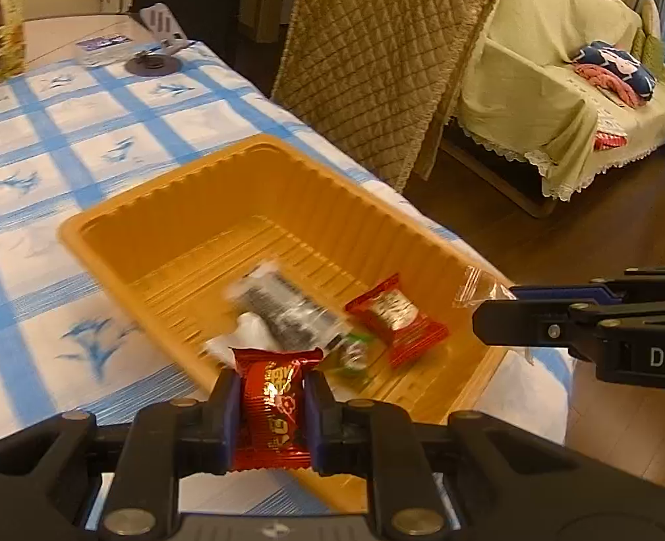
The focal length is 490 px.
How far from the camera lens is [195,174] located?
36.8cm

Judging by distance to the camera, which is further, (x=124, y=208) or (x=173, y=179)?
(x=173, y=179)

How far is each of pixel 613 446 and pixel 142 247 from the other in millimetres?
1428

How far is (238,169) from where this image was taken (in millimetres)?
406

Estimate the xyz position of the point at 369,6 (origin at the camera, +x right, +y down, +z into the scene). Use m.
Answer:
(0.085, -0.520, 0.876)

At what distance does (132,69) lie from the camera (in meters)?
0.624

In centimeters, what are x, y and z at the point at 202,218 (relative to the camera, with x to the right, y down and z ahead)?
(-10.6, -4.2, 39.1)

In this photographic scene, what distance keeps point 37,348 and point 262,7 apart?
2890 mm

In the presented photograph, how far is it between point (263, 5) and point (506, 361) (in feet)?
9.445

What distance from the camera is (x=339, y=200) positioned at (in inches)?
15.68

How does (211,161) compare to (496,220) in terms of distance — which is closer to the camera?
(211,161)

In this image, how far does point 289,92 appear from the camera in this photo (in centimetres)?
108.1

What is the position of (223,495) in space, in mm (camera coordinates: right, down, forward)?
(-61, 132, 261)

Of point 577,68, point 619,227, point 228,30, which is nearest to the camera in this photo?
point 228,30

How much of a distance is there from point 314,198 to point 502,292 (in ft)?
0.785

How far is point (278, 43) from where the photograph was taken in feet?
9.295

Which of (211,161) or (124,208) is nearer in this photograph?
(124,208)

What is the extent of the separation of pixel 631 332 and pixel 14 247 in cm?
42.5

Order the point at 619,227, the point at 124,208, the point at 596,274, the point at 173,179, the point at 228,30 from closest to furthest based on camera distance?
the point at 124,208 → the point at 173,179 → the point at 228,30 → the point at 596,274 → the point at 619,227

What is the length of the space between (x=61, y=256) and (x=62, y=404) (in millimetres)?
140

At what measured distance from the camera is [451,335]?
376mm

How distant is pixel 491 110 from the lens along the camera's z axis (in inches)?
73.99

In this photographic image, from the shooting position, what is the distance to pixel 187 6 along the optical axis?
1013mm
